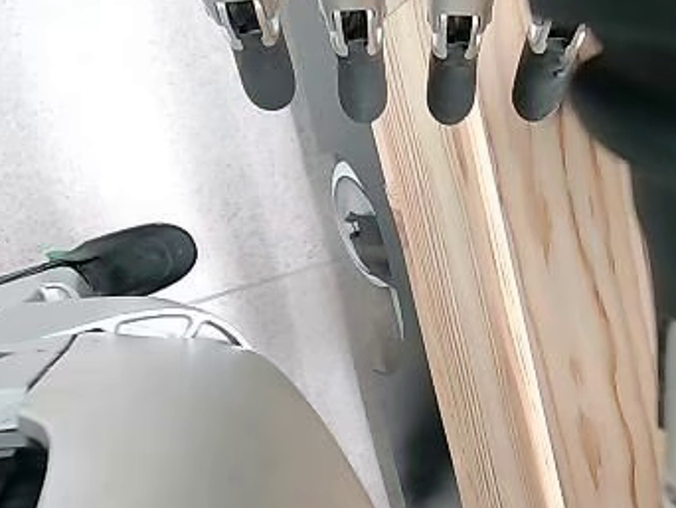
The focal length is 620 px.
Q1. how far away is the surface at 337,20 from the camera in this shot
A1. 164 millimetres

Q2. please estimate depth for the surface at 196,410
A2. 146 millimetres

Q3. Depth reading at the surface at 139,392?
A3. 155 millimetres

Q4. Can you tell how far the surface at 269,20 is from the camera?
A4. 154 millimetres

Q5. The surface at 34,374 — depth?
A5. 183 millimetres

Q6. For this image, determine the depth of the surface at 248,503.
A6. 117 millimetres

